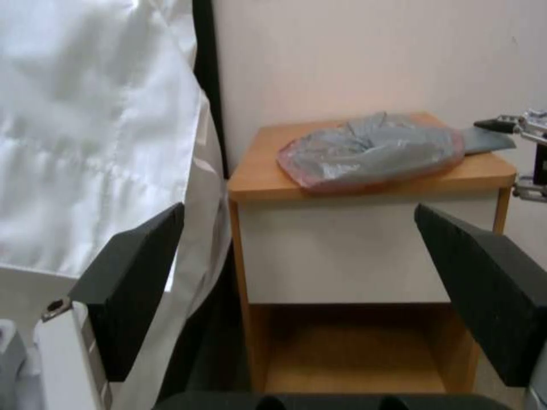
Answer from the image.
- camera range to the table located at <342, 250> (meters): 0.423
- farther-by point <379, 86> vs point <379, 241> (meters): 0.251
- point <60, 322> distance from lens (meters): 0.065
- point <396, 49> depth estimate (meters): 0.632
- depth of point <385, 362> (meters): 0.623
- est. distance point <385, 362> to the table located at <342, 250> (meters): 0.328
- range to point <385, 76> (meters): 0.652
